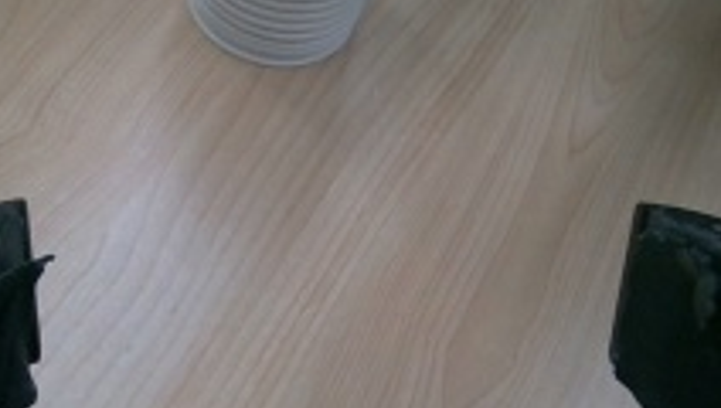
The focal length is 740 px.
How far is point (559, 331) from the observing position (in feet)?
0.887

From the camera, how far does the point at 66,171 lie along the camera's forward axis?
0.247 meters

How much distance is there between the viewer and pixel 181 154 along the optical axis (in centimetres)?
26.3

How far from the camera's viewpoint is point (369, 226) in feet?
0.885

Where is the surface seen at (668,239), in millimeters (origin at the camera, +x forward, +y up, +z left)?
(89, -4, -34)

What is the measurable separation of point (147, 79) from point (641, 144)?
20.2cm

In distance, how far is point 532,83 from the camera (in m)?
0.325

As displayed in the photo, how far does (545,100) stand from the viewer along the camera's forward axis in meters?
0.322

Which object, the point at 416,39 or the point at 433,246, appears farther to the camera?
the point at 416,39

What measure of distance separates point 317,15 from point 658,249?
0.676ft

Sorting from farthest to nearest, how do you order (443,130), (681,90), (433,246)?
1. (681,90)
2. (443,130)
3. (433,246)

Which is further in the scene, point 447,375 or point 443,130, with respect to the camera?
point 443,130

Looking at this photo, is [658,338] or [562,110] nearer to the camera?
[658,338]

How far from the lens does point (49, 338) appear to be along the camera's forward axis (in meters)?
0.218

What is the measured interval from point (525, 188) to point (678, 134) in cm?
8.1

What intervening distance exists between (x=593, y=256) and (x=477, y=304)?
0.175 ft

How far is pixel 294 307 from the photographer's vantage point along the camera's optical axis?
0.247 m

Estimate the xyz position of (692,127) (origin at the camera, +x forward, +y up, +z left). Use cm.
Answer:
(33.7, 3.2, -13.8)

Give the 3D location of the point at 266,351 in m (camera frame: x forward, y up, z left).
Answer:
(0.237, -0.048, 0.031)

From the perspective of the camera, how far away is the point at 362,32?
1.031ft

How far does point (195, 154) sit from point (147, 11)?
0.227 feet

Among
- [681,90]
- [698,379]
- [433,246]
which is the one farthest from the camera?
[681,90]

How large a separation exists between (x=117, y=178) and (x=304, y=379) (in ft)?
0.312
